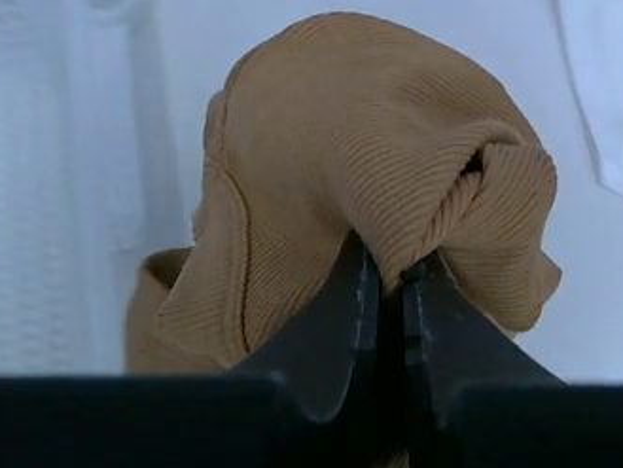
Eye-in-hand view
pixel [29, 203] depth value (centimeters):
50.2
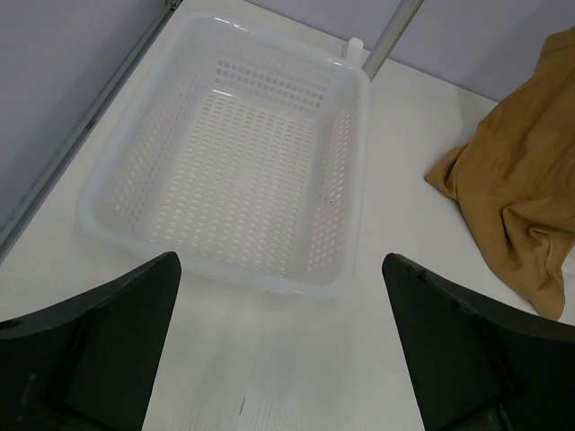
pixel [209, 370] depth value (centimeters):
36.4
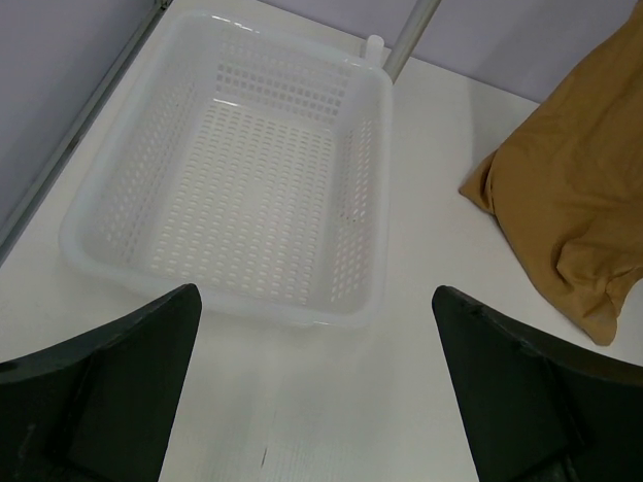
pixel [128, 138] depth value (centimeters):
37.3
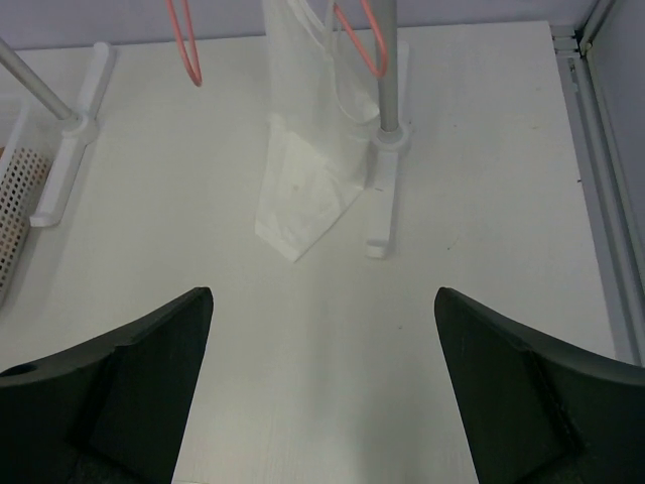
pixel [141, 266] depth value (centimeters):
55.2
